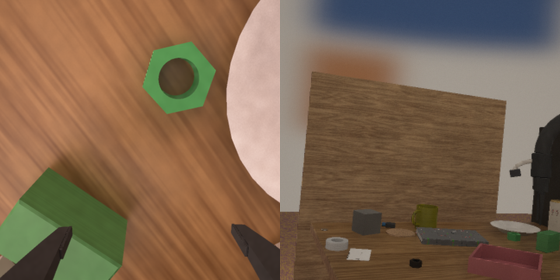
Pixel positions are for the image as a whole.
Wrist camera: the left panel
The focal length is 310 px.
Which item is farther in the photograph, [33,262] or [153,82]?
[153,82]

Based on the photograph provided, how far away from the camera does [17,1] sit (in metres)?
0.192

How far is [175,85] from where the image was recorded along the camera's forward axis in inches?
8.00

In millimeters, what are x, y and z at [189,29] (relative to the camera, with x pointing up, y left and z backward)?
(70, -32, -194)

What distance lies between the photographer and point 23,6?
0.193 m

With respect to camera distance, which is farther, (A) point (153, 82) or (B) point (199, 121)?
(B) point (199, 121)

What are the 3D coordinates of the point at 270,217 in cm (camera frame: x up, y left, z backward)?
(-5.7, -9.7, -22.6)

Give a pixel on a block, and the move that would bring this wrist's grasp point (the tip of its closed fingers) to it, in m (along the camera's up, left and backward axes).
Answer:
(64,209), offset (0.002, 0.052, -0.034)

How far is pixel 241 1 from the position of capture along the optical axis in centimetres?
18.9

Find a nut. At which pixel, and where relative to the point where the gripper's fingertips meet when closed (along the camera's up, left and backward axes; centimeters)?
(197, 86), offset (7.7, -2.8, -2.9)

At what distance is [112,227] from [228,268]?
0.102m

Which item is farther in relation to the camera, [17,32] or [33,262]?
[17,32]

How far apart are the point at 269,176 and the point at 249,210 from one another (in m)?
0.039

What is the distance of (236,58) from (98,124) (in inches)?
3.87

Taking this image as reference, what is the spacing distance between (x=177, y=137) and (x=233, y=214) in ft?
0.238

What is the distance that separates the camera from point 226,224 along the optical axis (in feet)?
0.749

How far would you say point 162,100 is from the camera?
0.186m

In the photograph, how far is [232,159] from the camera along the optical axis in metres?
0.215

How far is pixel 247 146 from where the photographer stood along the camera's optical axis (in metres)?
0.193
